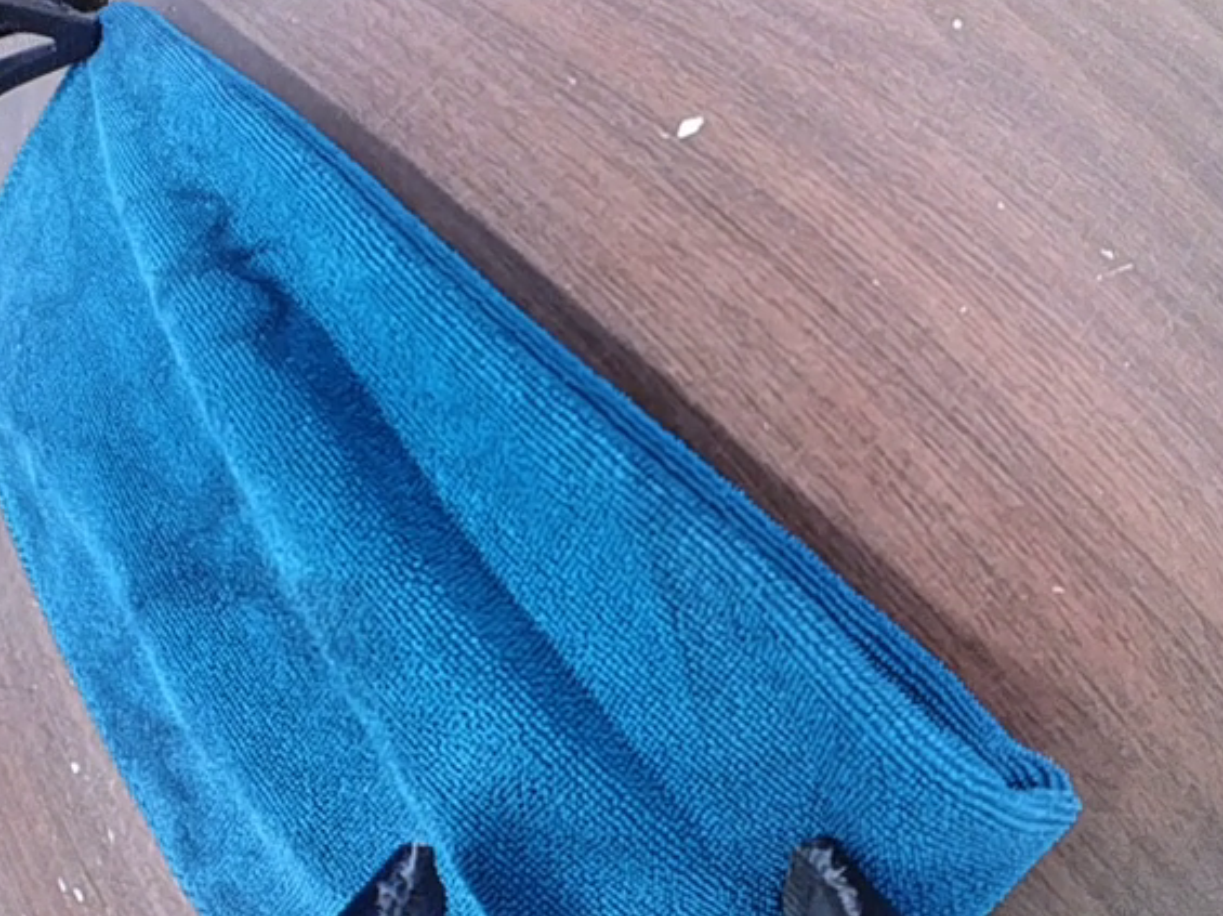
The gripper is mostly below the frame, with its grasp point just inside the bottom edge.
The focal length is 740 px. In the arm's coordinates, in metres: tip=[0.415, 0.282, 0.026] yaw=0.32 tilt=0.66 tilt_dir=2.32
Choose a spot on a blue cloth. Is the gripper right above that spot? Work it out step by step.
Blue cloth: at (384, 583)
Spot straight below the gripper: (630, 865)
Error right in the image ≈ -0.040 m
Error up in the image ≈ 0.043 m
Image right, in the arm's axes = (cos(yaw), sin(yaw)) = (cos(0.32), sin(0.32)) = (0.949, 0.315)
Image up, in the arm's axes = (-sin(yaw), cos(yaw)) = (-0.315, 0.949)
Move = error right · image right + error up · image up = -0.040 · (0.949, 0.315) + 0.043 · (-0.315, 0.949) = (-0.052, 0.028) m
New position = tip + move = (0.415, 0.282) + (-0.052, 0.028) = (0.363, 0.310) m
Length of the move = √((-0.052)² + 0.028²) = 0.059 m
Lined up (within 0.02 m)? 0.059 ≥ 0.02, so no
